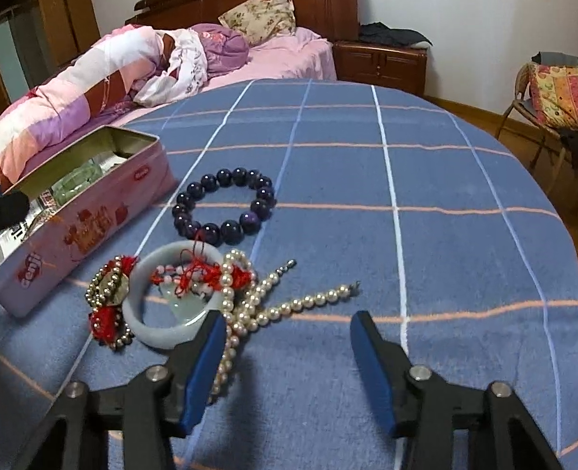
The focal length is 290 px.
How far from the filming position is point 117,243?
0.207 metres

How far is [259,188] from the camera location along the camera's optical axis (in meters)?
0.226

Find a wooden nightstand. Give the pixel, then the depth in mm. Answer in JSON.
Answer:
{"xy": [381, 63], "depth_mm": 1342}

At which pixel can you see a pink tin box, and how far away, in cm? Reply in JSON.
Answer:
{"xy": [93, 232], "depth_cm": 19.5}

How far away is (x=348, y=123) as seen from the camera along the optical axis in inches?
11.58

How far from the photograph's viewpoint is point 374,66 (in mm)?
1369

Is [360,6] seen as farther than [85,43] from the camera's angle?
No

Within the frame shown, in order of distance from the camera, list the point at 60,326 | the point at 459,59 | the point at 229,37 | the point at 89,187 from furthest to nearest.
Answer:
the point at 459,59, the point at 229,37, the point at 89,187, the point at 60,326

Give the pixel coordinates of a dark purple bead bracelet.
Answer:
(224, 206)

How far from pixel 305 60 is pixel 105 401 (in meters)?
1.414

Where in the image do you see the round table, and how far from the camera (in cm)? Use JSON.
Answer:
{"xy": [435, 184], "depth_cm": 21.4}

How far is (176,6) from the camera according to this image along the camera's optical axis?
1607mm

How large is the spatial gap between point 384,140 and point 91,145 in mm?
335

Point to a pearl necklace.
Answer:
(290, 306)

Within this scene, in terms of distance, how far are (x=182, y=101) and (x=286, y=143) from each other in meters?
0.230

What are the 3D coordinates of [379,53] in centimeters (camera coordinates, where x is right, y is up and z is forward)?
(49.7, 98.7, 130.8)

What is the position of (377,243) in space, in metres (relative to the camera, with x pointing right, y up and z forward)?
(0.057, -0.005, 0.182)

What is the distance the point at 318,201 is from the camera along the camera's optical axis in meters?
0.216

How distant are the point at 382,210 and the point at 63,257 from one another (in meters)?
0.246

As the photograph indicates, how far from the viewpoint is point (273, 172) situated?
0.816 feet

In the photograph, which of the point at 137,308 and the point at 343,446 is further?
the point at 137,308

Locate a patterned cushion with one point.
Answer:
(568,95)

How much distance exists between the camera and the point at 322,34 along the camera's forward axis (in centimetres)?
143.5
